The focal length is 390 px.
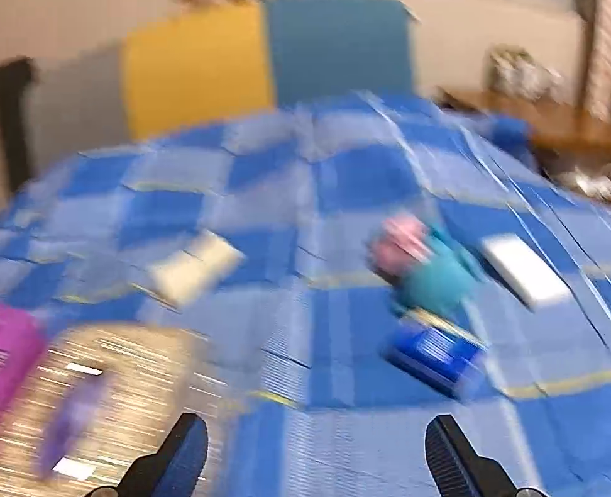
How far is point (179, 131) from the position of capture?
0.873 m

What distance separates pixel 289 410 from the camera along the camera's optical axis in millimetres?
283

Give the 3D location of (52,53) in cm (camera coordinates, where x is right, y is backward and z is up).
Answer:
(-85.0, -99.0, 71.4)

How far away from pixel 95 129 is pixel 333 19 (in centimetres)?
69.4

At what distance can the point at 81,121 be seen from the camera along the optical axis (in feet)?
3.028

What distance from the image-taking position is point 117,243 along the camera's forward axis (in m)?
0.584

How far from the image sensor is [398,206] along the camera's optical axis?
0.528 metres

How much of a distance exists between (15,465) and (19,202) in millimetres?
896

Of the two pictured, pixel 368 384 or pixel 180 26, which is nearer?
pixel 368 384

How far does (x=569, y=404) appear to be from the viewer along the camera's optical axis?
9.88 inches

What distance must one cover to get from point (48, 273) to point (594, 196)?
1.249 m

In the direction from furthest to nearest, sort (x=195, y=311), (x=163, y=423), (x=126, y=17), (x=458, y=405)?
(x=126, y=17), (x=195, y=311), (x=458, y=405), (x=163, y=423)

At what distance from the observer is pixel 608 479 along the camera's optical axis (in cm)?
18.4

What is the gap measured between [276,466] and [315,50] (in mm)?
941

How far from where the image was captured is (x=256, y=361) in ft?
1.082

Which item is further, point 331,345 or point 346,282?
point 346,282

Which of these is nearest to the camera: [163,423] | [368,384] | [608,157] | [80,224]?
[163,423]

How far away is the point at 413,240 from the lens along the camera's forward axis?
0.377 meters

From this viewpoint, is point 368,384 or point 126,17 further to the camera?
point 126,17

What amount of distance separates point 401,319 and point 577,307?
205mm

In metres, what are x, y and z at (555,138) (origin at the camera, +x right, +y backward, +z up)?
(0.593, -0.769, 0.295)

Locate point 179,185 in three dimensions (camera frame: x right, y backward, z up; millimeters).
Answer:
(-233, -689, 122)

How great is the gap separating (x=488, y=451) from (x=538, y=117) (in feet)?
3.366
